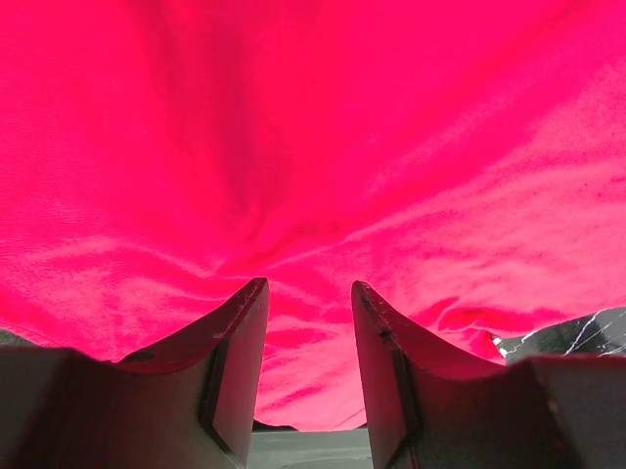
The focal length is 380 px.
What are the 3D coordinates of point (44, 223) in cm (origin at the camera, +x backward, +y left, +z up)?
(-13.7, 9.8, 0.5)

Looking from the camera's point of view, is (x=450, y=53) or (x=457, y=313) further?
(x=457, y=313)

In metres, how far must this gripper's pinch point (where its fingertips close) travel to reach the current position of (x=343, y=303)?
0.055

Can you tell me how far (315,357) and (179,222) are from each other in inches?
5.06

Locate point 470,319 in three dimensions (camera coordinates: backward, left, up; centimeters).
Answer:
(-22.9, -9.4, -4.9)

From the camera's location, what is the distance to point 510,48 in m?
0.124

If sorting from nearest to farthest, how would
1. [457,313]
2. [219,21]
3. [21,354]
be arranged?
[21,354] < [219,21] < [457,313]

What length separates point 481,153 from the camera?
0.150 meters

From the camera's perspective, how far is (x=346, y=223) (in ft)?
0.529

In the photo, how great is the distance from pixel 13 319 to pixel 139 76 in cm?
13.0

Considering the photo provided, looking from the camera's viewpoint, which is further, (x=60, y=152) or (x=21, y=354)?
(x=60, y=152)

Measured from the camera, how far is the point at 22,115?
110 millimetres

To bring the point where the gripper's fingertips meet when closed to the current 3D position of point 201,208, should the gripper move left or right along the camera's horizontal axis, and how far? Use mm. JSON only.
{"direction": "left", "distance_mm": 40}

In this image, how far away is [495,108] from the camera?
138 millimetres

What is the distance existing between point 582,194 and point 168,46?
185 mm

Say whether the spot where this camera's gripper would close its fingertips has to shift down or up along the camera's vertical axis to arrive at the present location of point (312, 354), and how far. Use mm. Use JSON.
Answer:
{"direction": "down", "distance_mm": 50}

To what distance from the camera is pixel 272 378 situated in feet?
0.786

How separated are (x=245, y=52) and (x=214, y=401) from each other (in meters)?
0.094

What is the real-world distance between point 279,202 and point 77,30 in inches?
3.15

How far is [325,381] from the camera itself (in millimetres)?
255

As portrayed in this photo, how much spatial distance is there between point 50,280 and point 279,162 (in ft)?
0.357

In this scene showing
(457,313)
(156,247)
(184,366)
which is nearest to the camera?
(184,366)

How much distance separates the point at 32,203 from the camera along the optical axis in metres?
0.130

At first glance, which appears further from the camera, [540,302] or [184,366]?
[540,302]

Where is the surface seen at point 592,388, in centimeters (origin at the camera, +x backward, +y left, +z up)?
(-3.2, -2.3, -1.3)

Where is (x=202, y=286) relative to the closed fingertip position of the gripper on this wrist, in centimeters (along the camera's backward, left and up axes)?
(-2.4, 4.9, -0.3)

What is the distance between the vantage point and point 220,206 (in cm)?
14.4
